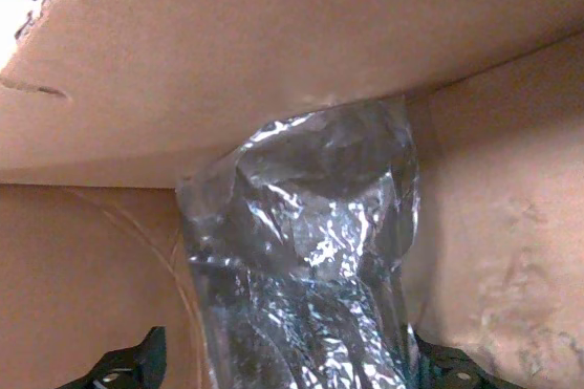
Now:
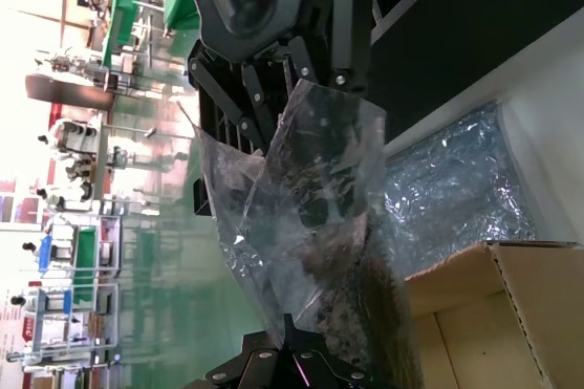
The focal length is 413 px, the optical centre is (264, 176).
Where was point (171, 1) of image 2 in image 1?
out of view
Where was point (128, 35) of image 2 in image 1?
out of view
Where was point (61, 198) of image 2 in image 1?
out of view
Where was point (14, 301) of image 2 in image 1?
out of view
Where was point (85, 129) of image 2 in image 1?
out of view
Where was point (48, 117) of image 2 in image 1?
out of view
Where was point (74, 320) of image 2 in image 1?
out of view
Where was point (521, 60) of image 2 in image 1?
out of view
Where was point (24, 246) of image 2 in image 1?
out of view
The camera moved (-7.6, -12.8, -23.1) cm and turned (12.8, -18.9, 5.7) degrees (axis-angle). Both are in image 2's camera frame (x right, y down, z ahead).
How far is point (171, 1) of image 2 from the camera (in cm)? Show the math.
Same point in image 1: out of view, so can't triangulate
Depth by eye: about 178.2 cm
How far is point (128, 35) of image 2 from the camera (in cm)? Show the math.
Same point in image 1: out of view, so can't triangulate
Depth by eye: about 571.6 cm
